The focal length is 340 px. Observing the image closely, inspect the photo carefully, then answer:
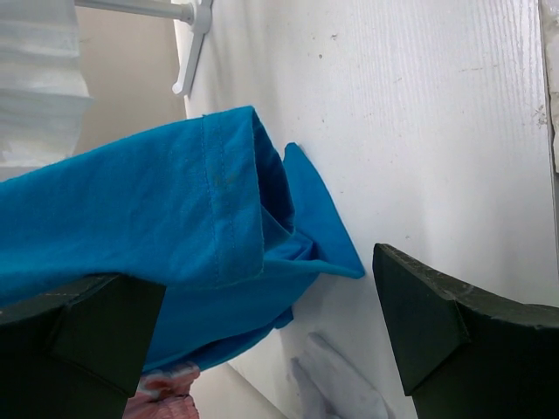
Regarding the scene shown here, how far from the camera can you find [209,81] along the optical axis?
2.111 ft

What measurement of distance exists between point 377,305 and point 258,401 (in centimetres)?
42.4

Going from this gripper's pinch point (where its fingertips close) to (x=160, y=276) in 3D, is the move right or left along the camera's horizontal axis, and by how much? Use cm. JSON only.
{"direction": "left", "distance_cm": 3.3}

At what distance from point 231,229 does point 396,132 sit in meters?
0.248

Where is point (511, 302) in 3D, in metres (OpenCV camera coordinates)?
(0.055, 0.021, 0.081)

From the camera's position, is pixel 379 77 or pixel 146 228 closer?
pixel 146 228

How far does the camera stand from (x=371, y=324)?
1.218ft

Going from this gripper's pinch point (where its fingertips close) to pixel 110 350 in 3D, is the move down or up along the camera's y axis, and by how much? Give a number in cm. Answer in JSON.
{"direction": "down", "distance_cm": 2.4}

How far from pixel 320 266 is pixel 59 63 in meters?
0.392

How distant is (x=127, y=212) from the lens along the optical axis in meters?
0.111

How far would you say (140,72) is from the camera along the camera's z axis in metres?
0.778

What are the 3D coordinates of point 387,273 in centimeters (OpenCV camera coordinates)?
(4.0, 2.3, 13.1)

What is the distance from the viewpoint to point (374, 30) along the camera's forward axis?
0.315m

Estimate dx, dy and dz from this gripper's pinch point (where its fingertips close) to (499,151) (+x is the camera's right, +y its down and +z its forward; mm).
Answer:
(159, -61, 89)

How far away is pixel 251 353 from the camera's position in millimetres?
657

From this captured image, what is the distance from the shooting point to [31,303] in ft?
0.279

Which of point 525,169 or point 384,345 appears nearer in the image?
point 525,169

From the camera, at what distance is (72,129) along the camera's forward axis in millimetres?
491

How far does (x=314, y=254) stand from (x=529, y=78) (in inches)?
10.79

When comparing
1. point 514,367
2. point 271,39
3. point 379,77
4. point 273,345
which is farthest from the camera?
point 273,345

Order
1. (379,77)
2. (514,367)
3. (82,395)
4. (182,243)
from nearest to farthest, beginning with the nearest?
(514,367), (82,395), (182,243), (379,77)

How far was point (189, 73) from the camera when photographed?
0.703 meters

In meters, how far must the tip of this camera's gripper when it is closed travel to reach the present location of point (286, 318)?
0.377

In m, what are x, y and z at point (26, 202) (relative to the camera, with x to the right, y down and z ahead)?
(-0.083, -0.004, 0.110)

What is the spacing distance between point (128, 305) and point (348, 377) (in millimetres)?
367

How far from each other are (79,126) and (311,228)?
0.372 metres

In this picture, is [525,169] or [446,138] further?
[446,138]
